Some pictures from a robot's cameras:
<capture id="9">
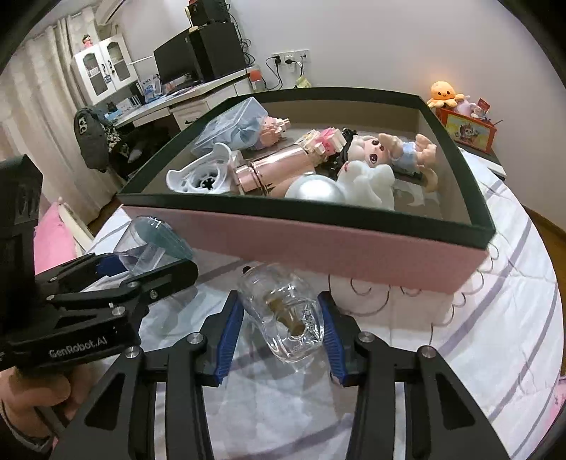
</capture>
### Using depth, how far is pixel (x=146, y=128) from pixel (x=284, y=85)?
119.1 cm

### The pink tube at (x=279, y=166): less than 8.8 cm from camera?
No

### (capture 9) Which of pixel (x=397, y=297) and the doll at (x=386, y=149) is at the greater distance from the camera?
The doll at (x=386, y=149)

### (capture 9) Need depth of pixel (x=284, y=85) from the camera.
112.3 cm

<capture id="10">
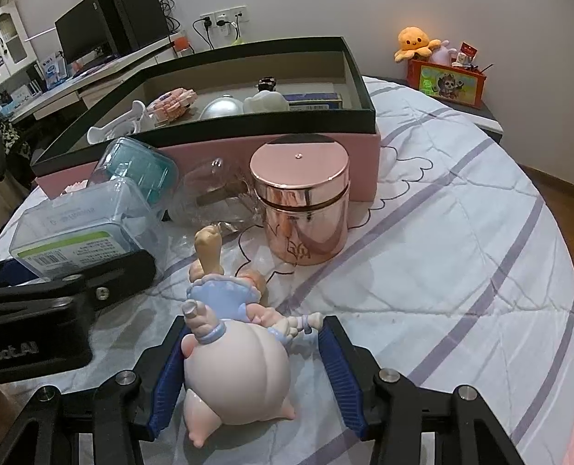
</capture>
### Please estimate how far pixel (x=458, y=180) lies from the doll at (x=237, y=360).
18.1 cm

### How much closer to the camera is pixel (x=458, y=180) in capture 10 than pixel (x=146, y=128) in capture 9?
124.1 cm

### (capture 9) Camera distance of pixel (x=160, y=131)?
154.7 cm

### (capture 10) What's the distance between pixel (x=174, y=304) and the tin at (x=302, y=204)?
8.2 cm

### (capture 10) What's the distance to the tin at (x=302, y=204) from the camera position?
11.7 cm

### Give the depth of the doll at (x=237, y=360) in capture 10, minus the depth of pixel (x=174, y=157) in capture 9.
-13.9 cm

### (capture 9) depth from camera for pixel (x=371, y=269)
11.1 cm

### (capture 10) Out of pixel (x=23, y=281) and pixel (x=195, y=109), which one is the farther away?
Pixel (x=195, y=109)

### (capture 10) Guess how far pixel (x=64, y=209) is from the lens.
10.8 cm

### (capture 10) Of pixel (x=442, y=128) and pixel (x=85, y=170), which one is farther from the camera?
Pixel (x=442, y=128)

